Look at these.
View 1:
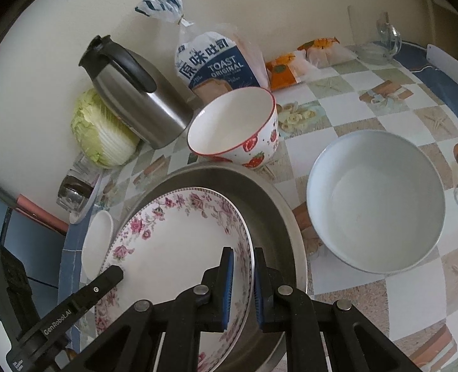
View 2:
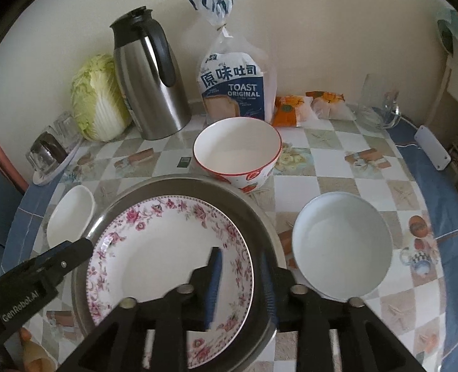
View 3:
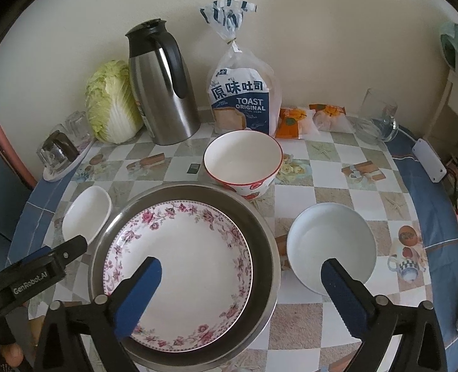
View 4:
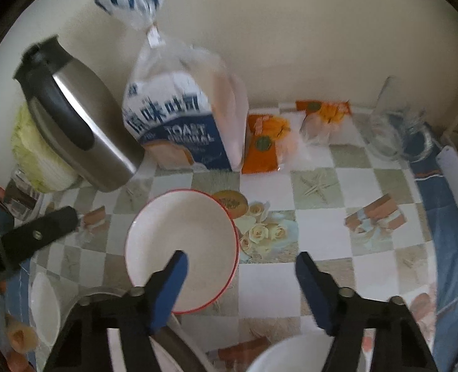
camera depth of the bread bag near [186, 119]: 179 millimeters
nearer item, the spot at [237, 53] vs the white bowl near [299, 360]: the white bowl near [299, 360]
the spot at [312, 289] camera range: 77 millimeters
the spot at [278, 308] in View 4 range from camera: 168 millimeters
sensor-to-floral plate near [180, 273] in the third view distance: 216 millimeters
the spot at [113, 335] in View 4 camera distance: 153 millimeters
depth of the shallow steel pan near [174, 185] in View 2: 223 millimeters
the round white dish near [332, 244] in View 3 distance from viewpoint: 211 millimeters
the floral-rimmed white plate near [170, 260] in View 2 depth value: 196 millimeters
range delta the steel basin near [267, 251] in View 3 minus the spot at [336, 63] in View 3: -152 millimeters
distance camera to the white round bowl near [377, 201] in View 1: 127 millimeters
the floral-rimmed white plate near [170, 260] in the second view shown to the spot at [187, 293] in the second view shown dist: 137 millimeters
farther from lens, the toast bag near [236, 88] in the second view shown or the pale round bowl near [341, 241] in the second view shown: the toast bag
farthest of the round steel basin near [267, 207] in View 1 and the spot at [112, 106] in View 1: the spot at [112, 106] in View 1
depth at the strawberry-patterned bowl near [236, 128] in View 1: 267 millimeters
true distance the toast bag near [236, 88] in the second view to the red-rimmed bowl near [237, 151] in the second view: 109 millimeters
